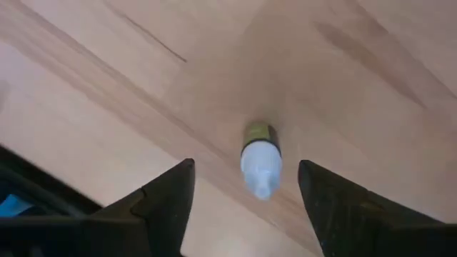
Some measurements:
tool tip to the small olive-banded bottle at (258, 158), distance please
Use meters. roughly 0.015 meters
